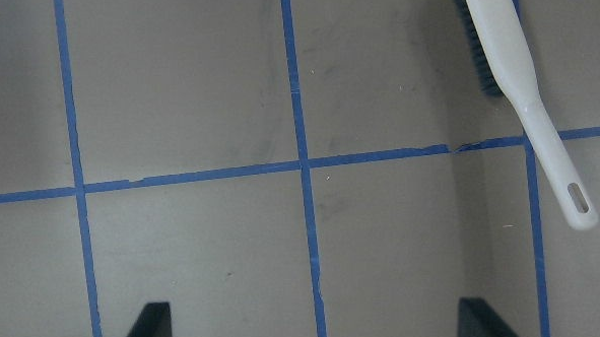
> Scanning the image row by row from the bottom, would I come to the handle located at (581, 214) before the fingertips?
no
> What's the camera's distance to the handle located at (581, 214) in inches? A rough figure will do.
~16 inches
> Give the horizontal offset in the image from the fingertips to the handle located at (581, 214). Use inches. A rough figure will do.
10 inches to the right
